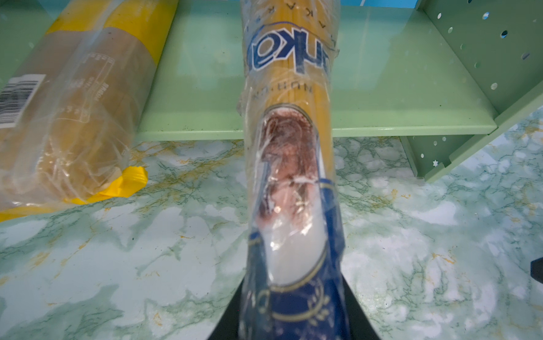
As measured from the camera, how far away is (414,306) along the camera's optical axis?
213 millimetres

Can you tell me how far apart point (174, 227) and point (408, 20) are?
37.8cm

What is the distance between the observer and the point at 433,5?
23.3 centimetres

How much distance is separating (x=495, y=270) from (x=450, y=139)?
0.153m

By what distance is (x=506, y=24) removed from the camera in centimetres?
15.5

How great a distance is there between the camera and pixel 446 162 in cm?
22.5

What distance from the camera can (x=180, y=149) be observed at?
31.0 cm

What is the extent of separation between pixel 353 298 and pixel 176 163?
0.281m

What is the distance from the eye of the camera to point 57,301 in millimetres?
236

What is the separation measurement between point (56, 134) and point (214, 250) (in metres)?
0.173

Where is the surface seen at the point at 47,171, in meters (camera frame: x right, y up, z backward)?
(-0.106, 0.000, -0.112)

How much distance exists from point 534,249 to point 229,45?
16.92 inches

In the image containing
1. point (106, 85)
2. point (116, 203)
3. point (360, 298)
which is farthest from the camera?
point (116, 203)

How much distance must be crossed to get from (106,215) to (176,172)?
85 millimetres

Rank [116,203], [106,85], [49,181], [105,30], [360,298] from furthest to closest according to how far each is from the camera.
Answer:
1. [116,203]
2. [360,298]
3. [105,30]
4. [106,85]
5. [49,181]

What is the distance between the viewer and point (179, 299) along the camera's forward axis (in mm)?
230

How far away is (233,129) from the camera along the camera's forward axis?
16.6cm

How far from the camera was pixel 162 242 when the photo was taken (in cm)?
25.5

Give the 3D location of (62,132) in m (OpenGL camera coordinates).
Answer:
(-0.106, 0.018, -0.117)

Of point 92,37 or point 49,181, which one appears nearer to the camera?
point 49,181

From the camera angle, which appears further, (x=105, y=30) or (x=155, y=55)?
(x=155, y=55)

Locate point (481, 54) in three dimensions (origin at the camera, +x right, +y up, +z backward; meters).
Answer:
(0.212, 0.108, -0.179)

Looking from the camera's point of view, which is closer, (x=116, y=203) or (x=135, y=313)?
(x=135, y=313)
